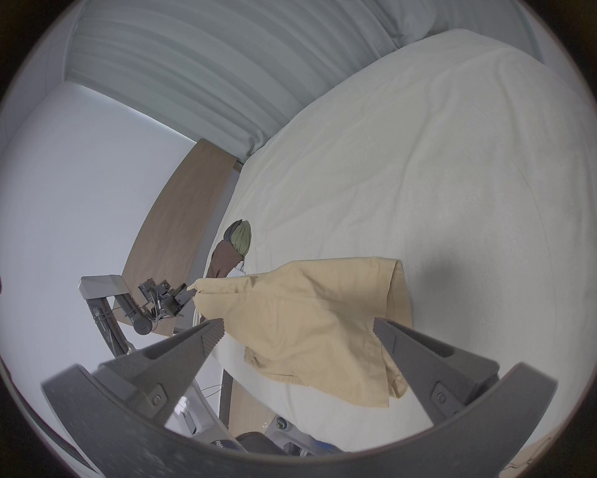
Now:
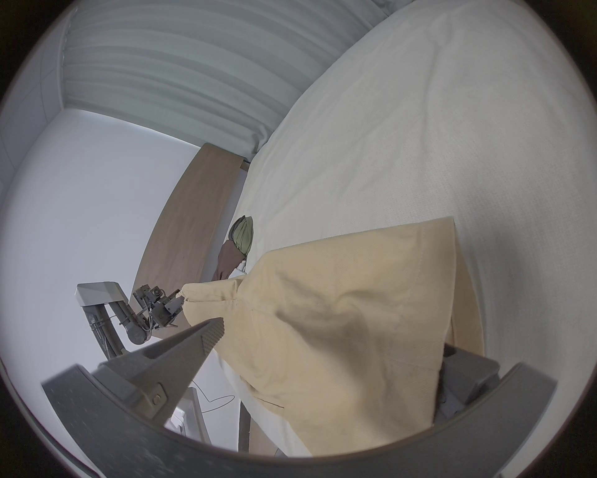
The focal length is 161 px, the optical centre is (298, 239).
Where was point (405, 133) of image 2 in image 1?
[386, 191]
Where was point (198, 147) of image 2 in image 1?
[194, 141]
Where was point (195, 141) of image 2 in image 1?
[192, 135]
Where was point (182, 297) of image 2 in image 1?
[194, 290]
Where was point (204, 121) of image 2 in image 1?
[204, 118]
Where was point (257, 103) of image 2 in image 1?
[259, 109]
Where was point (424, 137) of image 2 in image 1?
[397, 199]
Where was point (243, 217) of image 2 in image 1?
[241, 221]
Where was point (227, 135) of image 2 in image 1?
[225, 135]
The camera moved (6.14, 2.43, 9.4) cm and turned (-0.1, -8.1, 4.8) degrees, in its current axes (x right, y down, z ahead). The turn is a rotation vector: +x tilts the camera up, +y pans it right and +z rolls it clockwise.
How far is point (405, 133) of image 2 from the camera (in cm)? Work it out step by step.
In image 1: (386, 191)
Lens distortion: too large to triangulate
Depth ≈ 15.0 cm
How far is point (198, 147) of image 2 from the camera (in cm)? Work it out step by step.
In image 1: (194, 141)
Lens distortion: too large to triangulate
Depth ≈ 119.9 cm
